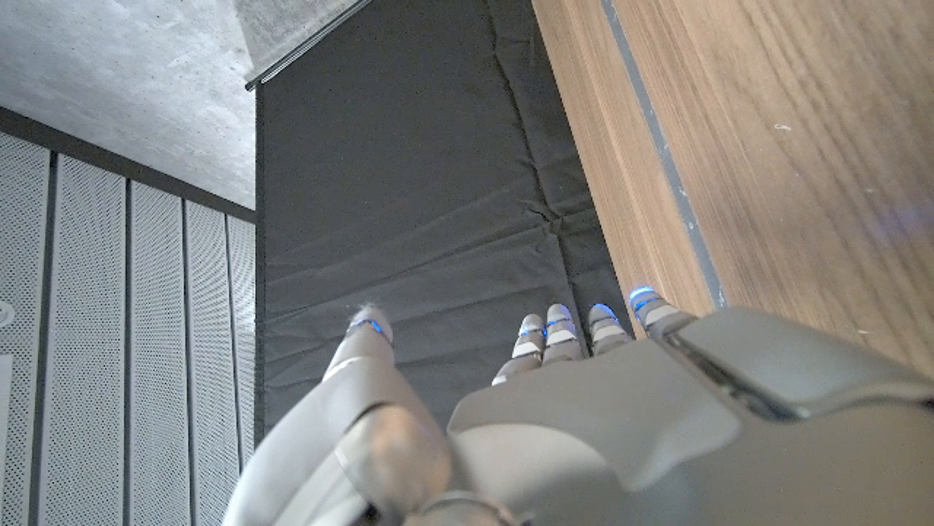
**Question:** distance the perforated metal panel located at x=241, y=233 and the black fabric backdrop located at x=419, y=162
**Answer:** 1.397 meters.

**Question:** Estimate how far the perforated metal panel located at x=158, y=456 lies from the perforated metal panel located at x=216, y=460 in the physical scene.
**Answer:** 0.208 meters.

